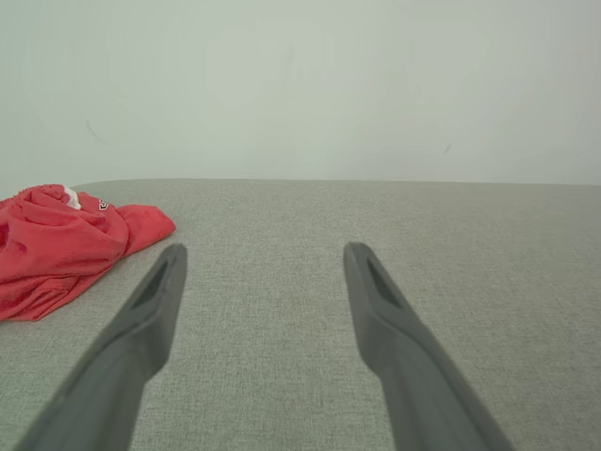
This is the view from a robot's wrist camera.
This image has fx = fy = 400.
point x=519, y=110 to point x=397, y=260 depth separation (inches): 13.0
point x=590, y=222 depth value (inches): 16.5
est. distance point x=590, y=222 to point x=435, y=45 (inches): 13.5
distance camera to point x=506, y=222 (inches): 15.9
